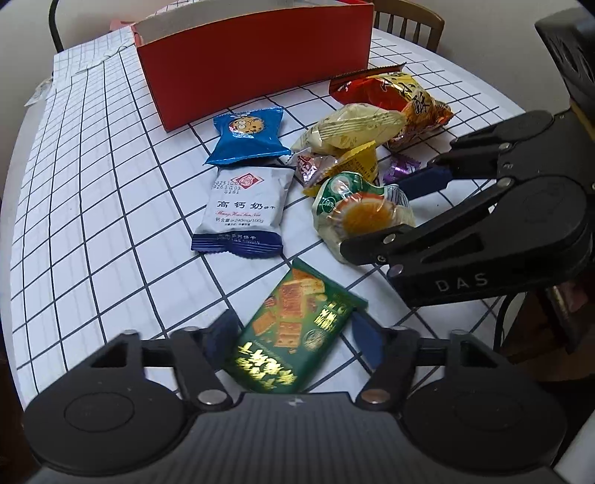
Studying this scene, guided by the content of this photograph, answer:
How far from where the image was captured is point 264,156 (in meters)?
0.201

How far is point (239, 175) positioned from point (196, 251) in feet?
0.213

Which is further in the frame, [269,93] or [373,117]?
[269,93]

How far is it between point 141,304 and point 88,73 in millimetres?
681

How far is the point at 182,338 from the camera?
8.8cm

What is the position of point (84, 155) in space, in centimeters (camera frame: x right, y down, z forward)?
(-26.4, -11.7, 26.3)

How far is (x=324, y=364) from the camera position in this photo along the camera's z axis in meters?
0.153

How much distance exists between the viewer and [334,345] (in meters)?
0.158

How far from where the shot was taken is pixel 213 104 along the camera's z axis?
26.9 centimetres

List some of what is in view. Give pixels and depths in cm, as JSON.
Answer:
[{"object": "checked tablecloth", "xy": [93, 209], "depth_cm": 21.6}, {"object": "red box", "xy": [257, 63], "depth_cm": 25.1}, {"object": "green cracker packet", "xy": [294, 331], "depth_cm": 14.9}]

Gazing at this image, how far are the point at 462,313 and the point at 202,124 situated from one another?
299mm

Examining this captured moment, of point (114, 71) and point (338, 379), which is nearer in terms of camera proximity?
point (338, 379)

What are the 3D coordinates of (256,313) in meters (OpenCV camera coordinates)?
(-0.022, 0.038, 0.157)

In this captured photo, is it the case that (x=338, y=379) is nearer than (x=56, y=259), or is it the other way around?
(x=338, y=379)

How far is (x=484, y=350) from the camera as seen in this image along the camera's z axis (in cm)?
7.0

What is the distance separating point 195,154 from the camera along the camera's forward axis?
24.5cm

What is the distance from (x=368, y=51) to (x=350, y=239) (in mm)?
298

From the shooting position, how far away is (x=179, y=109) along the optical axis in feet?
0.824
